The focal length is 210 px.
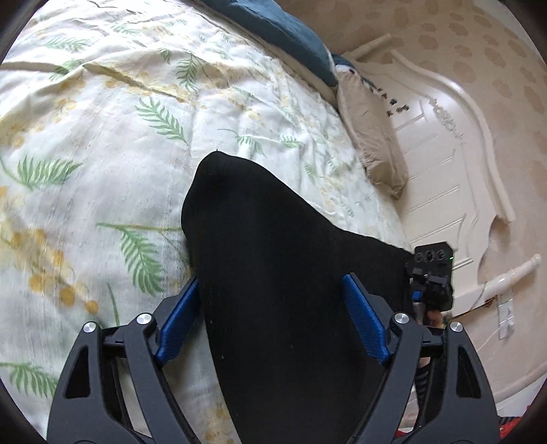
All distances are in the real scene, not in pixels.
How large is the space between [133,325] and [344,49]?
1620 millimetres

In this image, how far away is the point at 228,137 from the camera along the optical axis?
17.8cm

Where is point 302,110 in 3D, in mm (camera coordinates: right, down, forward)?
(61, -239, 405)

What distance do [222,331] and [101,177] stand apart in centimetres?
9.9

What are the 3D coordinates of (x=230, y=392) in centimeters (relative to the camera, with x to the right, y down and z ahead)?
(-2.2, 8.5, 7.7)

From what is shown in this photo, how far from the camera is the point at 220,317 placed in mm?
88

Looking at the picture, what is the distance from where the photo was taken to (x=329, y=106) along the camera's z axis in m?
0.61

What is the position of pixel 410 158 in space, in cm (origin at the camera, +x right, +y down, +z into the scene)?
(60.8, -28.0, 76.9)

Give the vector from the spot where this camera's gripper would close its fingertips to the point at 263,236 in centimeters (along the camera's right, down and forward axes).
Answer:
(-0.5, -2.7, -2.1)

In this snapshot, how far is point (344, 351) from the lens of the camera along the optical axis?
0.415 feet

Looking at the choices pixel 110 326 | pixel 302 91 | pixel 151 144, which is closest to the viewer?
pixel 110 326

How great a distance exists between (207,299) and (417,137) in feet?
3.41

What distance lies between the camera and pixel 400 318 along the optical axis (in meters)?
0.07

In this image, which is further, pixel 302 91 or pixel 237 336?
pixel 302 91

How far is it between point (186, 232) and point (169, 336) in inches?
2.30

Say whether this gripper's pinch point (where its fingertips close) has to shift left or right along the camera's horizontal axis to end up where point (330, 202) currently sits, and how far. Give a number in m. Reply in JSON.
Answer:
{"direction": "right", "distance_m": 0.077}

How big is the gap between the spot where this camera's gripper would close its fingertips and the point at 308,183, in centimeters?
15.4

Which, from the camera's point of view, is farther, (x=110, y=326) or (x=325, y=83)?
(x=325, y=83)

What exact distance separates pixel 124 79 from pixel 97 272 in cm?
14.2

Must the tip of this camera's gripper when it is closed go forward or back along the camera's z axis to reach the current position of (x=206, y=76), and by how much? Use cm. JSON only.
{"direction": "forward", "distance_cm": 5.5}

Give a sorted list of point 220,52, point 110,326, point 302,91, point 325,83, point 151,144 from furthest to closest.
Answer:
point 325,83
point 302,91
point 220,52
point 151,144
point 110,326

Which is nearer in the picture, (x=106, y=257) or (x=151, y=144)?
(x=106, y=257)

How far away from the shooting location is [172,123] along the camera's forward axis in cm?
13.2

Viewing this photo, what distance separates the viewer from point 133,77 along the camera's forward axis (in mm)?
110

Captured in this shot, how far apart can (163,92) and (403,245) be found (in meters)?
0.76

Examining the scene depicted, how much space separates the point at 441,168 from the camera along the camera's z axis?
663mm

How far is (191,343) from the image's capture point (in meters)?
0.09
